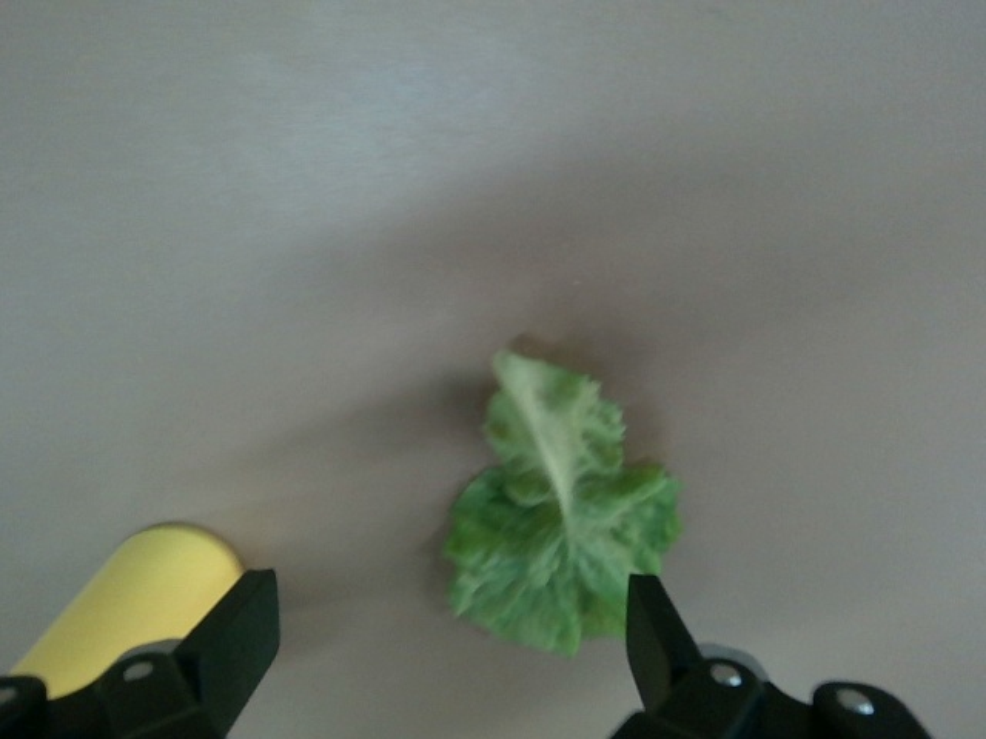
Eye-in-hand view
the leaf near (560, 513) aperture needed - 0.107 metres.
